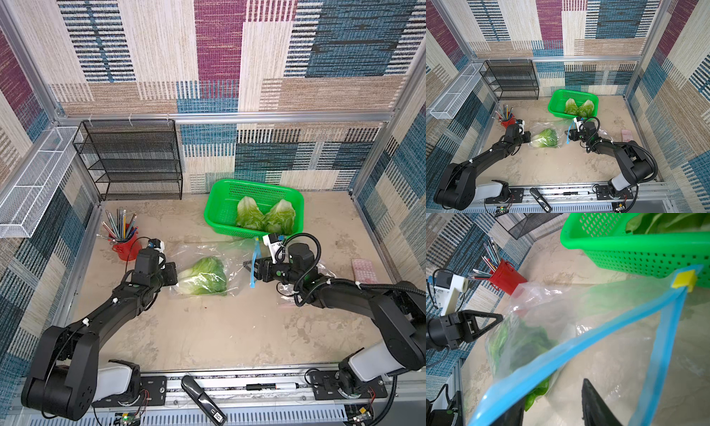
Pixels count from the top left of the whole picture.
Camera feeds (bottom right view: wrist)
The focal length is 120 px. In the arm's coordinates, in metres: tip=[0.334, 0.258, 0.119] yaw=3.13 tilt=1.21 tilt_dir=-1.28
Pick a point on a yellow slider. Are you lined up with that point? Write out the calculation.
Yellow slider: at (684, 279)
Spot straight below the gripper: (602, 398)
Error right in the picture ≈ 0.116 m
Error up in the picture ≈ 0.075 m
Picture right, in the arm's axes = (cos(yaw), sin(yaw)) = (cos(3.13), sin(3.13)) = (-1.000, 0.012)
Picture up, in the arm's axes = (-sin(yaw), cos(yaw)) = (-0.012, -1.000)
Move = error right * picture right + error up * picture up = 0.116 * (-1.000, 0.012) + 0.075 * (-0.012, -1.000) = (-0.117, -0.074) m
New position = tip + move = (0.334, 0.258) + (-0.117, -0.074) = (0.217, 0.184) m
Distance to move = sqrt((-0.117)^2 + (-0.074)^2) = 0.138 m
Lined up (within 0.02 m)? 0.138 >= 0.02, so no
